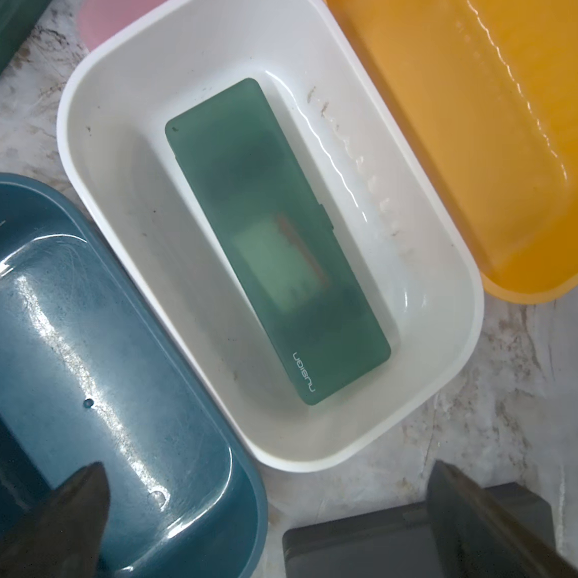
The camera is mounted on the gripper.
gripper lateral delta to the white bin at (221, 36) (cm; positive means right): -3.1
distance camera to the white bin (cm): 20.6
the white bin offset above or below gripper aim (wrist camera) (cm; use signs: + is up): 12.4
